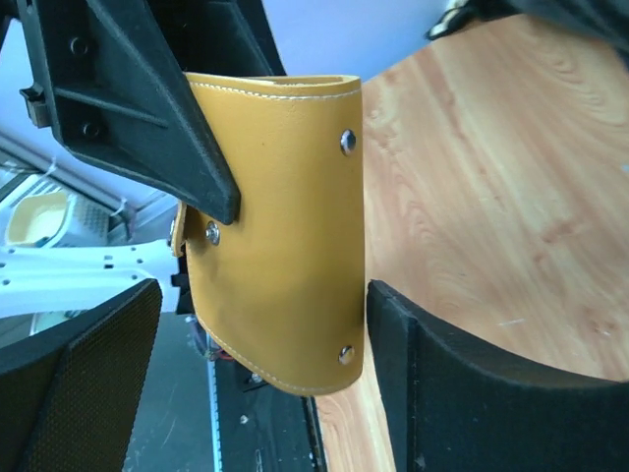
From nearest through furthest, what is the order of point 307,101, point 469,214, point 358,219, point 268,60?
point 307,101
point 358,219
point 268,60
point 469,214

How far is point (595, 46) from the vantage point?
0.466 metres

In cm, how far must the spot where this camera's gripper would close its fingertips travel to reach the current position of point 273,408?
37.2

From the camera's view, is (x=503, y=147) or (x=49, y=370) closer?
(x=49, y=370)

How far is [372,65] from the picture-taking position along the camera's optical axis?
630 mm

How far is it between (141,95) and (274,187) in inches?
2.24

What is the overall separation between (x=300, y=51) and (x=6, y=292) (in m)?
0.469

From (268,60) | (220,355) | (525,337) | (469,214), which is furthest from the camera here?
(220,355)

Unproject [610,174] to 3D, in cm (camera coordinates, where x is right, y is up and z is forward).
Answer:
(27.1, 5.7, 40.9)

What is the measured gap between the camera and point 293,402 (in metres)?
0.468

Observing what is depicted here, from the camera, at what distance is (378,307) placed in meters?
0.133

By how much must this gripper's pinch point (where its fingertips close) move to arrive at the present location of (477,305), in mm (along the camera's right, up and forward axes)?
(173, -48, 270)

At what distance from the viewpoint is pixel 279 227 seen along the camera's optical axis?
4.69 inches

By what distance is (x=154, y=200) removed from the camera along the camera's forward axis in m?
0.760

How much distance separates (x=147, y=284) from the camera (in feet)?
0.438

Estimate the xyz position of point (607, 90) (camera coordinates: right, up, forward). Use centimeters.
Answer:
(29.1, 14.5, 44.2)

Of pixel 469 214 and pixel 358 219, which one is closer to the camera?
pixel 358 219

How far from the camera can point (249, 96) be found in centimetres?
10.9

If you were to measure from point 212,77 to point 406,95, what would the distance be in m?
0.498

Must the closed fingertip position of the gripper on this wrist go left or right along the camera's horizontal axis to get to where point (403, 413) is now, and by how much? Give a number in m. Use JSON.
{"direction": "right", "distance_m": 0.041}

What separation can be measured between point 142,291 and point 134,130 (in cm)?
5.7

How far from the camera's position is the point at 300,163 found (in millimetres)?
109

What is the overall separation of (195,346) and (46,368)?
52.6cm

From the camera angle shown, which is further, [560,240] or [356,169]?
[560,240]

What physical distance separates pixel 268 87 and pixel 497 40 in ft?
1.729

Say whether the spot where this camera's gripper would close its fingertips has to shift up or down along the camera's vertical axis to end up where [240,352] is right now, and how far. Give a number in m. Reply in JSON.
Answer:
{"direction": "down", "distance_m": 0.023}

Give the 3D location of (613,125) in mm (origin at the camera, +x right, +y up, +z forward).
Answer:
(285, 106, 426)
